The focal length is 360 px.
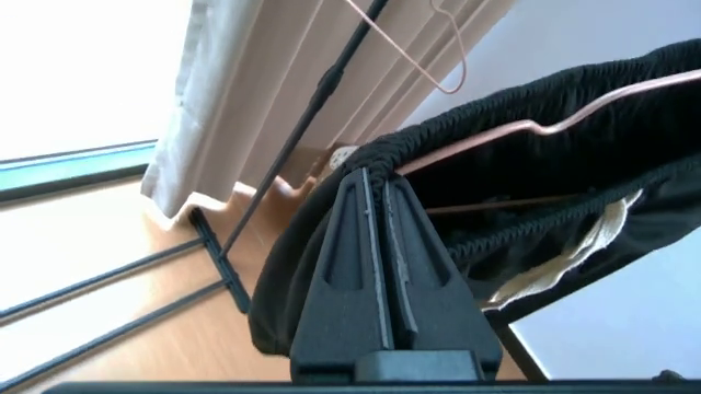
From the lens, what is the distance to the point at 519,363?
155.7 cm

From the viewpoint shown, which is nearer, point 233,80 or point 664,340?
point 233,80

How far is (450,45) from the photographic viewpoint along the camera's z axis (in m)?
1.259

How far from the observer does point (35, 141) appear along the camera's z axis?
3.475 feet

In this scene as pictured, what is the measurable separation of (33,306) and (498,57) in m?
1.703

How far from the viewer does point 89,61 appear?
95.8cm

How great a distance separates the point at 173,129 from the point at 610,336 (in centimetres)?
163.8

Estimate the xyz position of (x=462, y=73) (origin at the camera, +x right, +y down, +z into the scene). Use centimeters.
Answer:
(47.7, -50.7, 146.2)

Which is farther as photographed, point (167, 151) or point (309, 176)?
point (309, 176)

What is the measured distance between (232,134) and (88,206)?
527mm

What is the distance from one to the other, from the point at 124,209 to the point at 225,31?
0.756 meters

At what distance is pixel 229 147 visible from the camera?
1.055m

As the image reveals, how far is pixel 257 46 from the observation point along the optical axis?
811 mm

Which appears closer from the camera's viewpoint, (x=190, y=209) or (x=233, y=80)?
(x=233, y=80)

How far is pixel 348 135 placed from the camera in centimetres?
136.2

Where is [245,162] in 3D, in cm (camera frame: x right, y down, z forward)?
(-33.3, -11.6, 119.0)

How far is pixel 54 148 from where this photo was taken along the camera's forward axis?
110.2 cm

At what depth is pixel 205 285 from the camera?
3.762 ft

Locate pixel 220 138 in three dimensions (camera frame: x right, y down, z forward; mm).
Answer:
(-355, -167, 1012)

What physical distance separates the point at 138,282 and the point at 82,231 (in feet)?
0.742

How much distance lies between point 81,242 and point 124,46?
0.573 meters
